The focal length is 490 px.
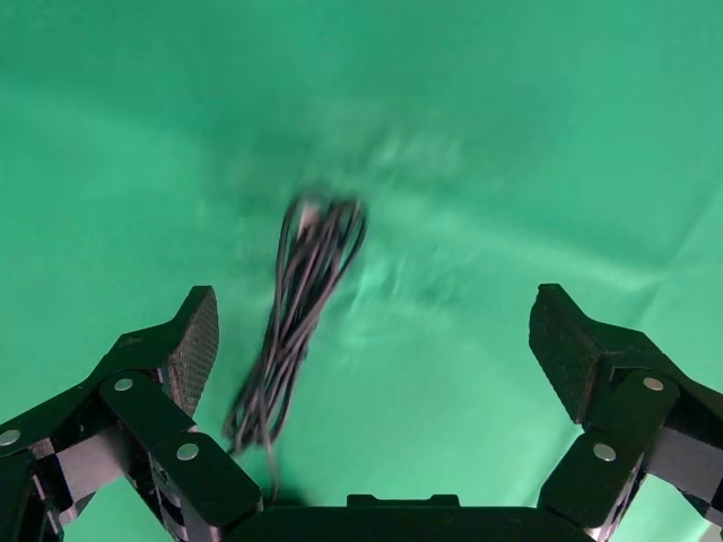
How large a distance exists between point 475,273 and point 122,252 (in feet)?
0.52

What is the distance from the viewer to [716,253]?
0.844 feet

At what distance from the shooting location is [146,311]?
211 mm

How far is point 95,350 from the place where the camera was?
0.21 m

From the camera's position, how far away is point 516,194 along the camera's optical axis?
8.84 inches

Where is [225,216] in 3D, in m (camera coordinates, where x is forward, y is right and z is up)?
(0.203, -0.057, 0.023)

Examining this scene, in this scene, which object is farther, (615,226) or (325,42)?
(615,226)

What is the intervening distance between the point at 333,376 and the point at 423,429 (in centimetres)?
6.1

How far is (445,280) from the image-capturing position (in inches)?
9.20

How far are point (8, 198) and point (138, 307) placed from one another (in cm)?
6.5

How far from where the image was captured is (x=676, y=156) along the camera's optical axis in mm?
233

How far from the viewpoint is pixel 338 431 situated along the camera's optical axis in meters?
0.25

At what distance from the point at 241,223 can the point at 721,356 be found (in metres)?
0.28

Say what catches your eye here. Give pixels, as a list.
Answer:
- thin black cable coil (298, 317)

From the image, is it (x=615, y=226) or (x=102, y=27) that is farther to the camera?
(x=615, y=226)

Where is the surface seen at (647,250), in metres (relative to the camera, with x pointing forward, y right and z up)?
(0.249, 0.142, 0.010)

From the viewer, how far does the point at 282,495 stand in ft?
0.86
